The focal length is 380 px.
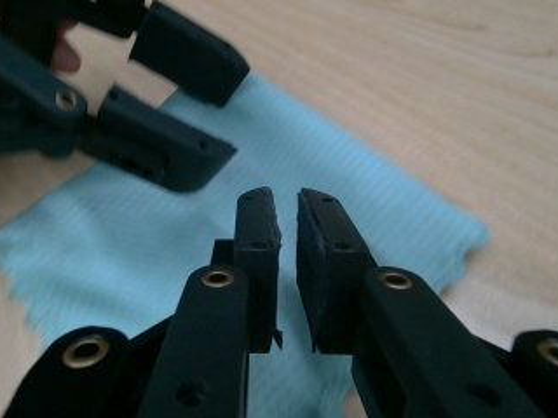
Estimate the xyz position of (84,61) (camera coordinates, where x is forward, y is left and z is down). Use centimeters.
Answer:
(20.5, 10.9, -8.3)

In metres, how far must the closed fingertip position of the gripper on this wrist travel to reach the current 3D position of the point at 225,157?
0.028

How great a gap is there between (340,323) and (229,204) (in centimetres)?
7.6

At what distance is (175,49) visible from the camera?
13.7cm

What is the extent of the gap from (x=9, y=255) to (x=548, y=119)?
0.213 m

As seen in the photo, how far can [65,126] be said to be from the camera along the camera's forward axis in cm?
9.1

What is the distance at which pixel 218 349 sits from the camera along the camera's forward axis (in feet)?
0.165

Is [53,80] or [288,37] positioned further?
[288,37]

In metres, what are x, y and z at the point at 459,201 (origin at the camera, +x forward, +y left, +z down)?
(0.136, -0.063, -0.003)

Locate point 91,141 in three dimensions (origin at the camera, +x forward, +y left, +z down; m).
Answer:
(0.102, 0.052, -0.019)

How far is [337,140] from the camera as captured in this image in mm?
144

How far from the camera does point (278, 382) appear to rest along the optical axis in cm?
10.4

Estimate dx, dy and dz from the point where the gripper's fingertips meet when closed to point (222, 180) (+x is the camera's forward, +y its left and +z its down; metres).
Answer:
(0.033, 0.023, -0.018)

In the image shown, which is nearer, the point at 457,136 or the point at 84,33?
the point at 457,136

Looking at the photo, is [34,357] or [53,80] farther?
[34,357]

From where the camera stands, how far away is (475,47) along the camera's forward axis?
18.2 cm

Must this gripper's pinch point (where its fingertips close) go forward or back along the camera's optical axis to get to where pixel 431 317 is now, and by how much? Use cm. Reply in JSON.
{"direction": "back", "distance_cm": 5.3}

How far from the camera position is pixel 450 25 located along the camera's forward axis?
0.636ft

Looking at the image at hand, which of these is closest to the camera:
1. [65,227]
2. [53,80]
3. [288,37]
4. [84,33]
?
[53,80]

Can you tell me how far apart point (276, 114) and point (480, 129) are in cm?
8.1

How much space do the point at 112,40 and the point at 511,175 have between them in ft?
0.700

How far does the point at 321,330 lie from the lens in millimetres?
75

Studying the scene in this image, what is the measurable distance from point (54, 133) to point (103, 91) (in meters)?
0.110

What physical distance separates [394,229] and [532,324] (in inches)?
1.81

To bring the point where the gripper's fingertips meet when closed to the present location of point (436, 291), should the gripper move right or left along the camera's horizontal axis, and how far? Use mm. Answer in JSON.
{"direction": "right", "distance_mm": 46}

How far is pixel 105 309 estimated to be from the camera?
121mm

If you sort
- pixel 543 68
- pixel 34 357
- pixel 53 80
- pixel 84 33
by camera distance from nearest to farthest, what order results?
pixel 53 80 → pixel 34 357 → pixel 543 68 → pixel 84 33
